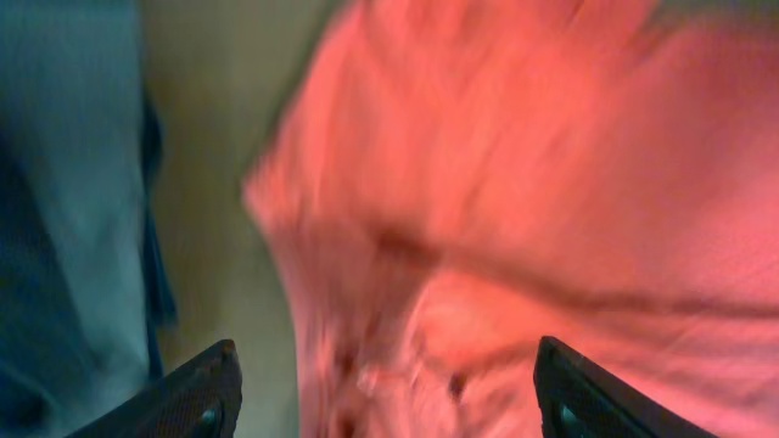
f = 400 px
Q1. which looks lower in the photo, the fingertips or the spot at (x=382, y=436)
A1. the spot at (x=382, y=436)

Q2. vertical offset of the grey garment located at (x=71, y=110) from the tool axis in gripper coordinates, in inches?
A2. up: 1.5 in

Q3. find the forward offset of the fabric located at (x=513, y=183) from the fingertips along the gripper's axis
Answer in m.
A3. 0.186 m

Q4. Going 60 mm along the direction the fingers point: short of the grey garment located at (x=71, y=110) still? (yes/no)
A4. yes

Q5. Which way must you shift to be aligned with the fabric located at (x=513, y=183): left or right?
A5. right

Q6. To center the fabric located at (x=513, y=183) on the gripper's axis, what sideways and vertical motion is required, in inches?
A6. right: 3.3 in and down: 1.0 in

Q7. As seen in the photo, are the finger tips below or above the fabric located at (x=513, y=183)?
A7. below

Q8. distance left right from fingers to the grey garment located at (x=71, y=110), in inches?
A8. left: 6.0 in

